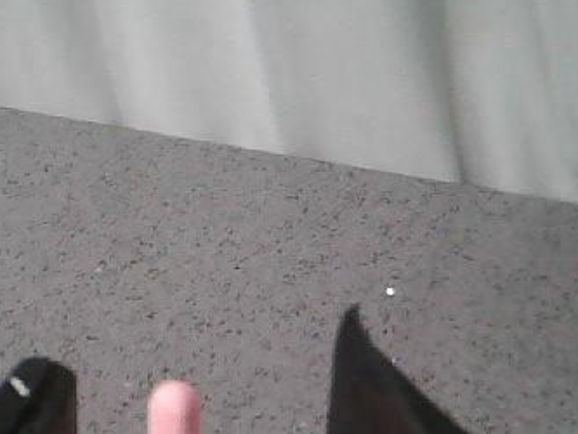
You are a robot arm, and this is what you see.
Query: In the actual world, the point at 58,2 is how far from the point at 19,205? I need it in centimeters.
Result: 14.3 cm.
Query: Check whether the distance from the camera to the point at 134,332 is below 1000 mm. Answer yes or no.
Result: Yes.
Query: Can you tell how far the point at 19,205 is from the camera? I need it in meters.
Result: 0.547 m.
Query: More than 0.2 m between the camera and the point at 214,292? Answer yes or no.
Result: Yes.
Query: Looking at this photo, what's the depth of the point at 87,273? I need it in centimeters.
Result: 48.7 cm.
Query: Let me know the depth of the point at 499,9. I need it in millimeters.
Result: 445 mm.
